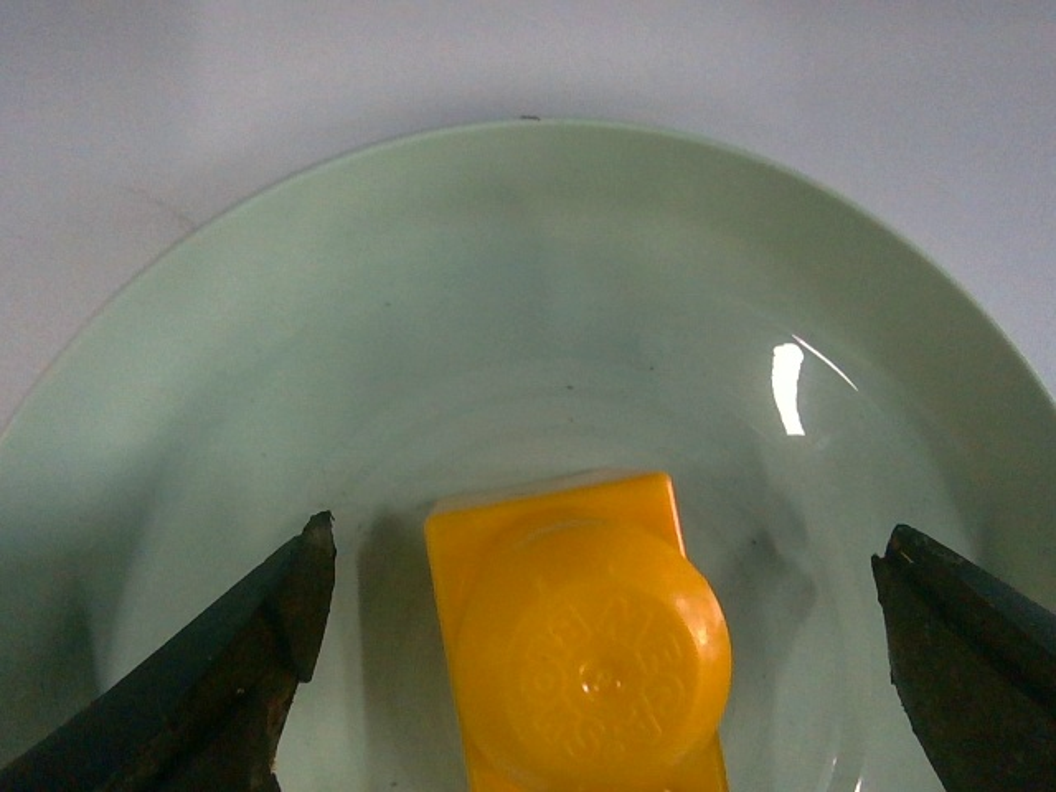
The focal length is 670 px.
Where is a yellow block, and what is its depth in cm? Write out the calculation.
Pixel: (579, 636)
Edge pixels: (449, 673), (727, 625)
Apparent span = sqrt((727 - 449)^2 + (673 - 625)^2) = 282 px
Physical span: about 3.4 cm
Depth = focal length * physical span / apparent span = 670 * 3.4 / 282 = 8.1 cm
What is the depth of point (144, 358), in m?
0.104
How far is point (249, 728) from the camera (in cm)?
7.7
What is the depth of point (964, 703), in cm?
8.3
